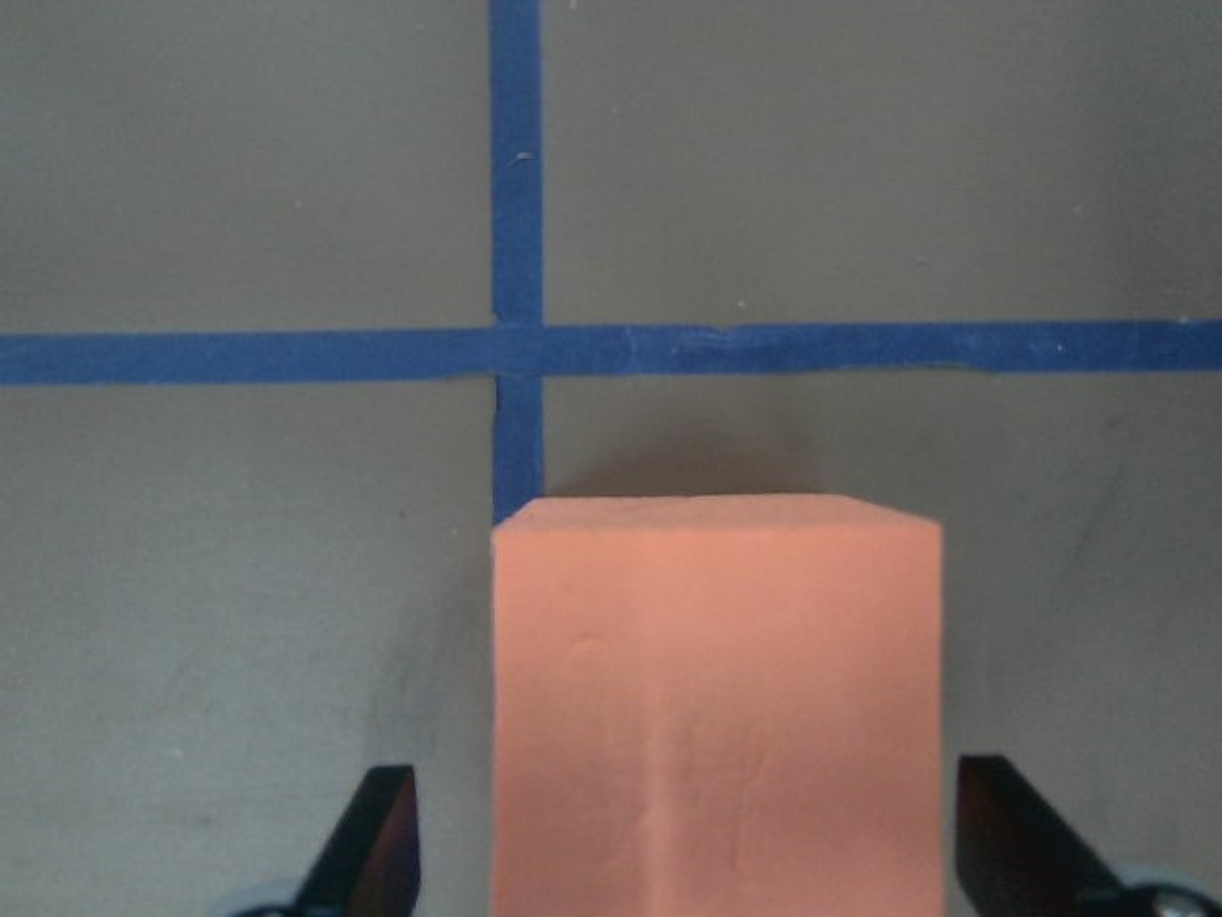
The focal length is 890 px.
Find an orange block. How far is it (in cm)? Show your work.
Pixel: (718, 736)
Endpoints: (497, 705), (938, 705)
Apparent span = 938 - 497 = 441 px
Physical span ≈ 5.7 cm
Depth = focal length · physical span / apparent span = 890 · 5.7 / 441 = 11.5 cm
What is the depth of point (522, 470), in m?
0.174
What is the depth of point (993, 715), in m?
0.174
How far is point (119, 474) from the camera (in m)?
0.175
